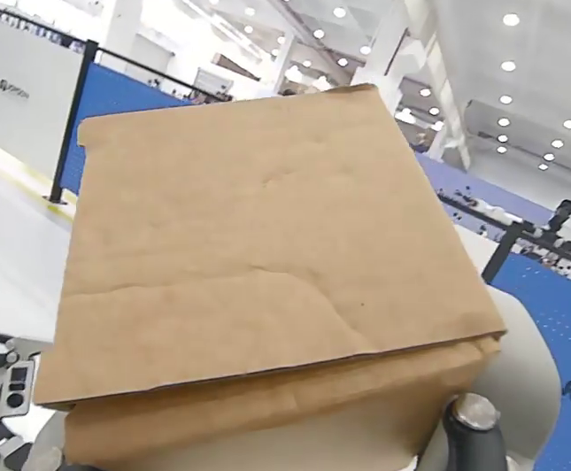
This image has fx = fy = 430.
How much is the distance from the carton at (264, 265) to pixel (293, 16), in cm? 703.3 cm
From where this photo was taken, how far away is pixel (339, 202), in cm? 10.3 cm
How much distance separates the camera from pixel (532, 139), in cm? 643.5 cm
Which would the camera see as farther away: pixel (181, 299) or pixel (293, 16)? pixel (293, 16)
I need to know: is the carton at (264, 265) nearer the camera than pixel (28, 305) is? yep
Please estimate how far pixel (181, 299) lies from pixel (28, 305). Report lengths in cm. 235.3 cm
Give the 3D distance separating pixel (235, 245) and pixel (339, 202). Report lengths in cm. 2.7 cm
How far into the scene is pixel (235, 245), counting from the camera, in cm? 9.6 cm
